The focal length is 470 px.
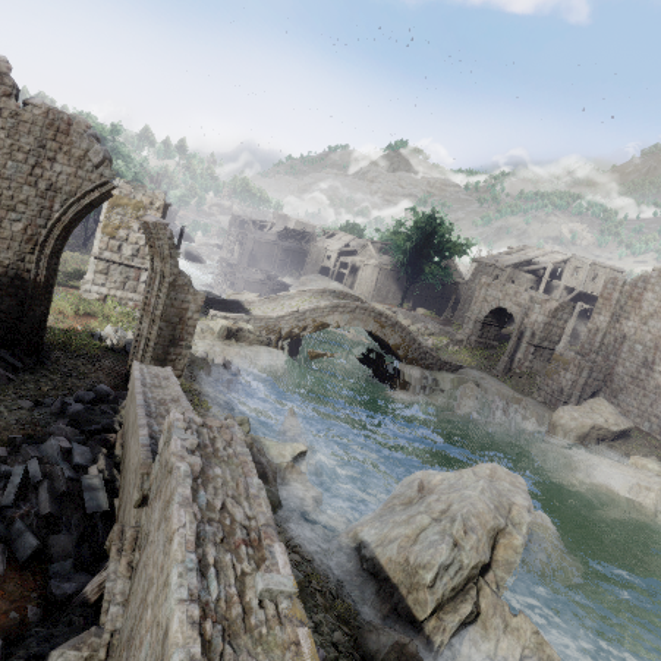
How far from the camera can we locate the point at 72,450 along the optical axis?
8.64m

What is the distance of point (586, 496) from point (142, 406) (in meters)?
22.2

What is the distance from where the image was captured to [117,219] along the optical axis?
72.4 feet

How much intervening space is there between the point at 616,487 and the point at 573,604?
387 inches

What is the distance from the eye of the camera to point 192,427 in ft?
17.5

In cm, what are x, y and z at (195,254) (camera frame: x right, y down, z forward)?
(-1945, -1096, 6500)

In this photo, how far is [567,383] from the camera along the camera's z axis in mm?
32021

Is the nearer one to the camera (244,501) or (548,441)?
(244,501)

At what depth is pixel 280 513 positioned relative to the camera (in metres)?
12.2

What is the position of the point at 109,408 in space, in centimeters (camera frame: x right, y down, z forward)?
(-556, 192, 1145)

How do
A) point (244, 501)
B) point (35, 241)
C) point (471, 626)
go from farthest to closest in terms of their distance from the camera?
point (35, 241), point (471, 626), point (244, 501)

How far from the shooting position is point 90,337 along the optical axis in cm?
1622

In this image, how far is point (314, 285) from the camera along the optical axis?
64.1 m

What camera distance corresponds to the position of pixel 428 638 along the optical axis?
943cm

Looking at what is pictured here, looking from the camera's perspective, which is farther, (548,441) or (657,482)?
(548,441)

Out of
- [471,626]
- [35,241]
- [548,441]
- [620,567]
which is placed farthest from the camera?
[548,441]

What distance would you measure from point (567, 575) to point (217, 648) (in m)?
16.8

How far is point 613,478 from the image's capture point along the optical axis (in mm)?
23418

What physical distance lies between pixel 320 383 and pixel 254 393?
7.20 metres

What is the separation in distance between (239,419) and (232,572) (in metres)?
12.6

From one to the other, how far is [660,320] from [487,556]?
85.4 ft

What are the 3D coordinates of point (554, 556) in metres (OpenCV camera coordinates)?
(7.00, 7.09, 15.94)

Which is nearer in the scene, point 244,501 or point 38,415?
point 244,501
